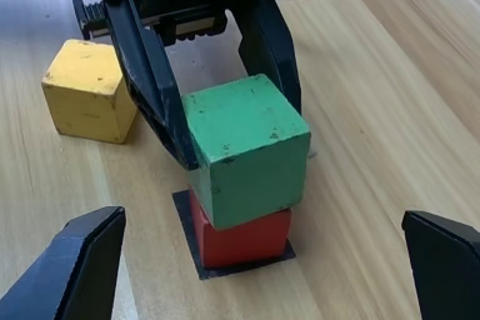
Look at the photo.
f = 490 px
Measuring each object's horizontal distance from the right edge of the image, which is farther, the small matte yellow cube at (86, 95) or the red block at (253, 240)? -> The small matte yellow cube.
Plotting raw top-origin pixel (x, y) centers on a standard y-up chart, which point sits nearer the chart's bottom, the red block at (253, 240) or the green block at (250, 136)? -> The green block.
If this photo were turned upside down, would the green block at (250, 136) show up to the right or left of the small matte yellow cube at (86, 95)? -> Left.
